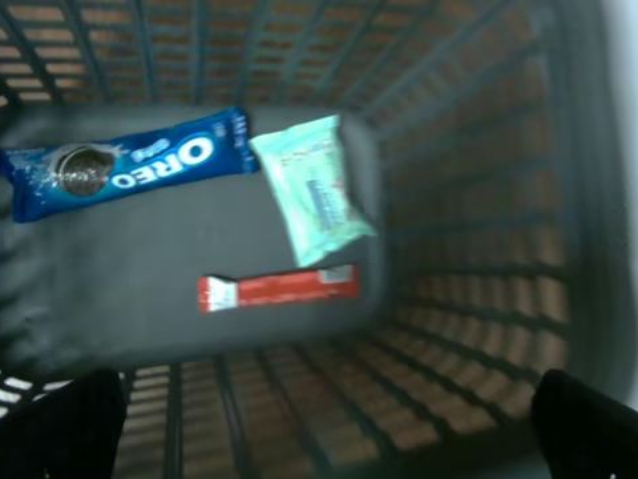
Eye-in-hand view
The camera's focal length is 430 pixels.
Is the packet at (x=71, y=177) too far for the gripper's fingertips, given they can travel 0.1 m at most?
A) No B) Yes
B
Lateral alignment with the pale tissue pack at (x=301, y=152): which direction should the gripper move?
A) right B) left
B
